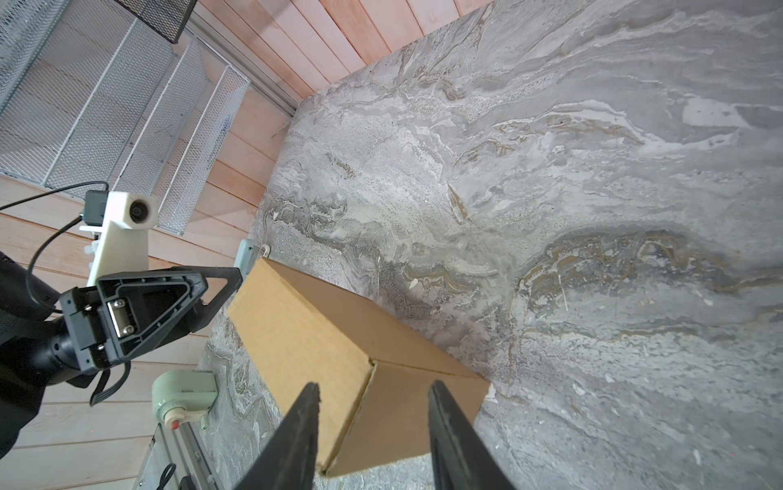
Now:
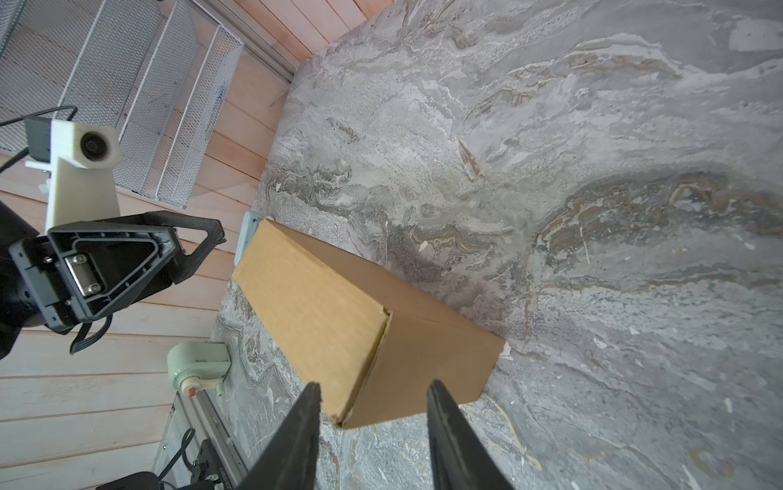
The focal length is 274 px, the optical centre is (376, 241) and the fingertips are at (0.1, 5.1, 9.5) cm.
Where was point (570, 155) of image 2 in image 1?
[549, 206]
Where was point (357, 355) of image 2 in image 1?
[343, 403]
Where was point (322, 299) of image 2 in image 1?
[313, 344]
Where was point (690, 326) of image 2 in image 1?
[660, 377]
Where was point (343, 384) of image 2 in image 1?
[328, 432]
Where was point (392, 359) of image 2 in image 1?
[377, 406]
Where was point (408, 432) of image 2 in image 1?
[395, 474]
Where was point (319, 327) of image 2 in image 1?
[309, 372]
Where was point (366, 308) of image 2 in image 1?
[353, 357]
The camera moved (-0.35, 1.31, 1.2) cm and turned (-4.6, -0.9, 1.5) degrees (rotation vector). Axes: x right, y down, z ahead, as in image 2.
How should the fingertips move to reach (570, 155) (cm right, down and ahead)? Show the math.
Same point in image 1: (549, 206)
Lens distortion: small, but non-square pixels can throw off triangulation
Estimated depth ~ 22.0 cm
Right of the camera ~ 15.7 cm
Down from the camera ~ -6.4 cm
From the fingertips = (right, down, depth) - fingertips = (15.7, -6.4, 22.0) - (0.1, 5.1, 9.5) = (15.6, -11.5, 12.5) cm
Would the fingertips close on that exact spot? no
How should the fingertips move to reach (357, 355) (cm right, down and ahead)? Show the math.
Same point in image 1: (343, 403)
Lens distortion: small, but non-square pixels can throw off triangulation
Estimated depth ~ 12.0 cm
Right of the camera ~ -0.8 cm
Down from the camera ~ 4.6 cm
From the fingertips = (right, down, depth) - fingertips = (-0.8, 4.6, 12.0) - (0.1, 5.1, 9.5) = (-0.9, -0.5, 2.5) cm
Would the fingertips close on that exact spot? no
